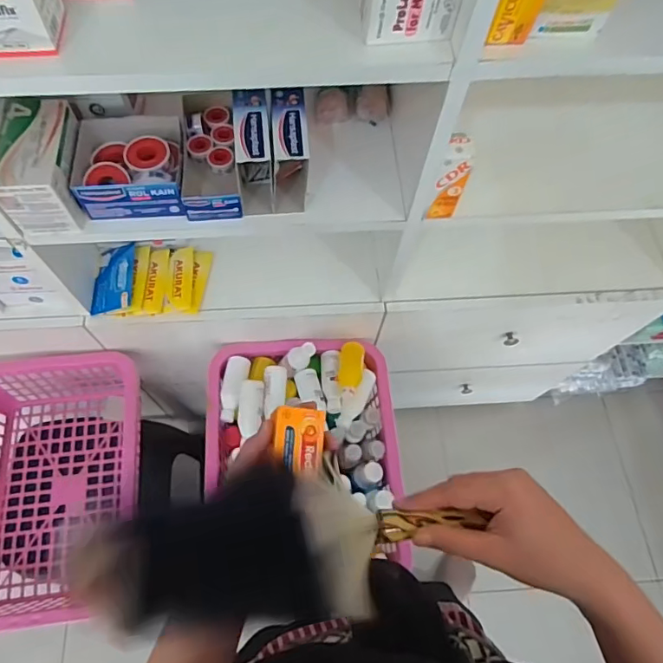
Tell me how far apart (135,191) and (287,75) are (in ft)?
0.728

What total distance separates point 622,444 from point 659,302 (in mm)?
726

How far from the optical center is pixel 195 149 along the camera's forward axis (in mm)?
643

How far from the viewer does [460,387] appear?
123.5cm

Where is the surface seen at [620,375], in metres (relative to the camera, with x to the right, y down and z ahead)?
(0.771, 0.120, 1.373)

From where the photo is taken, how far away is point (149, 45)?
1.464ft

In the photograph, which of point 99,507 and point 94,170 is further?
point 99,507

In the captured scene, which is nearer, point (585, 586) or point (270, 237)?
point (585, 586)

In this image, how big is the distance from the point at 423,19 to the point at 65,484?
0.909 metres

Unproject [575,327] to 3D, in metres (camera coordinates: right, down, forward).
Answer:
(0.456, -0.008, 0.959)

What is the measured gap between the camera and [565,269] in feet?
2.712

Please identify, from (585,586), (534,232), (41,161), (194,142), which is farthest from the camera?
(534,232)

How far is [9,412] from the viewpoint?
0.911 metres

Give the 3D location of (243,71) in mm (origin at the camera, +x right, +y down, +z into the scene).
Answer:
(-85, -247, 471)

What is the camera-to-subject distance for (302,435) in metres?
0.389

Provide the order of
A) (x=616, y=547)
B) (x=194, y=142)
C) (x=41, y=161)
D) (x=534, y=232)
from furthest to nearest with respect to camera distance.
(x=616, y=547), (x=534, y=232), (x=194, y=142), (x=41, y=161)

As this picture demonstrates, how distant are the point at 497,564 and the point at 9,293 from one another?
77.7 cm

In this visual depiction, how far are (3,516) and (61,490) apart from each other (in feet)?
0.338

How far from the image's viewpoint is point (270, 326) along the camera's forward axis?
3.005 ft

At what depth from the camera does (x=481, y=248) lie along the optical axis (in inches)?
31.43

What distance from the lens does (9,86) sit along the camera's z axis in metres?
0.420

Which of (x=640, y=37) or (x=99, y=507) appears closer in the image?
(x=640, y=37)

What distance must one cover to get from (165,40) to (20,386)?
28.22 inches
